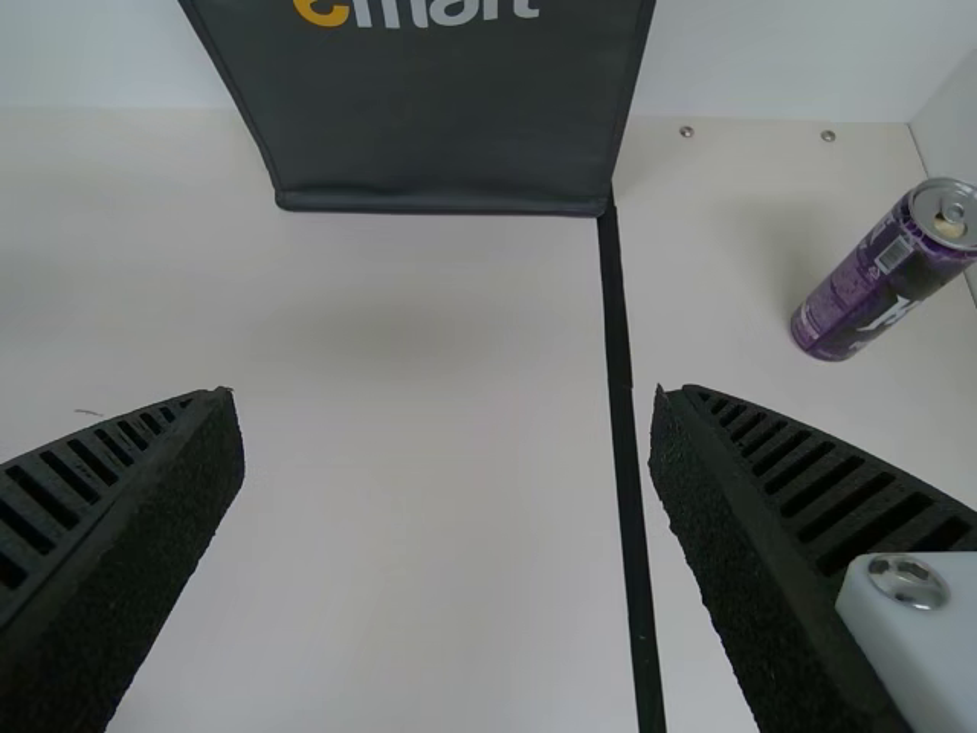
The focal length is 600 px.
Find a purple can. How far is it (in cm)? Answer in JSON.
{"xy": [878, 281], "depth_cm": 39.1}
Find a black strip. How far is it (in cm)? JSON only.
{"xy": [625, 384], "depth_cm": 47.2}
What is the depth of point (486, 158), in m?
0.489
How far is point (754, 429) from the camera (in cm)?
9.4
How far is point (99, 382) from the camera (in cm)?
46.6
